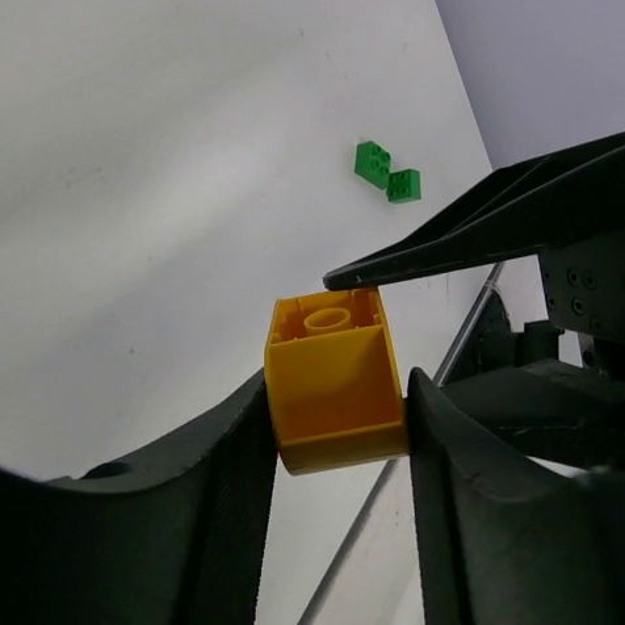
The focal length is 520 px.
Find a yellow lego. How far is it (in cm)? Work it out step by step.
Pixel: (335, 401)
Edges: (268, 390), (396, 368)
Span in pixels = √((396 − 268)² + (390 − 368)²) = 130 px
Physical span ≈ 3.1 cm
Depth = focal length × physical span ÷ span in pixels = 520 × 3.1 ÷ 130 = 12.4 cm
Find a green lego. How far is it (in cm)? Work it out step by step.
Pixel: (370, 158)
Edges: (370, 183), (374, 144)
Span in pixels = √((374 − 370)² + (183 − 144)²) = 39 px
Physical span ≈ 3.9 cm
Depth = focal length × physical span ÷ span in pixels = 520 × 3.9 ÷ 39 = 52.0 cm
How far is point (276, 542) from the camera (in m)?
0.427
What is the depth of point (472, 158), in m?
0.735
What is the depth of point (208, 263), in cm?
38.6
